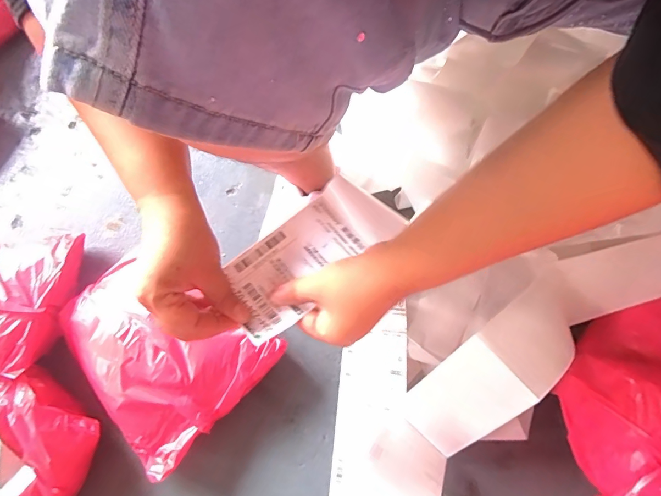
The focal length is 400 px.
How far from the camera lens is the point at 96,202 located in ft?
1.757

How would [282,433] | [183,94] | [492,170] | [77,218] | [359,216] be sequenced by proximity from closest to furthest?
[183,94] → [492,170] → [359,216] → [282,433] → [77,218]

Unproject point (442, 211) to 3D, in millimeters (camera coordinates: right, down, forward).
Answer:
(73, -24, 263)

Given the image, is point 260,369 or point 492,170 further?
point 260,369

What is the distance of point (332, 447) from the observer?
17.31 inches

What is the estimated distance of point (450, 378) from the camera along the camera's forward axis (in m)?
0.403

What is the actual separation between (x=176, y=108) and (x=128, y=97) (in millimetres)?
18

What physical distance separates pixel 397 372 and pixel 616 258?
25.6cm

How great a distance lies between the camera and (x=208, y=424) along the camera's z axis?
0.411 metres

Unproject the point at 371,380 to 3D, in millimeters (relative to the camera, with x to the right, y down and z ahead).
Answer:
(47, 152, 457)

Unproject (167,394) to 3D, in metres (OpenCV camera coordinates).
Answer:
(-0.167, 0.150, 0.401)

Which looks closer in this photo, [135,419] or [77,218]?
[135,419]

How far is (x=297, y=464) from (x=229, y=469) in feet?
0.246

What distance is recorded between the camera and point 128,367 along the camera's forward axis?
40.6 centimetres

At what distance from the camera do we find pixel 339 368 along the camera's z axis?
1.535ft

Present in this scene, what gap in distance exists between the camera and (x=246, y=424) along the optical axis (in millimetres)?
444

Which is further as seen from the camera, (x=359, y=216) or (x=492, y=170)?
(x=359, y=216)

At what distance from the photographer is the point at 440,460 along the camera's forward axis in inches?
16.16

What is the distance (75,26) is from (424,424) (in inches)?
17.16

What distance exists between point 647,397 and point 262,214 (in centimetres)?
44.7

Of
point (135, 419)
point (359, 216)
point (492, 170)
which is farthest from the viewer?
point (135, 419)

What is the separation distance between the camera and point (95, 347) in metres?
0.418

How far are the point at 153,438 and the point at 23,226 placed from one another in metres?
0.341
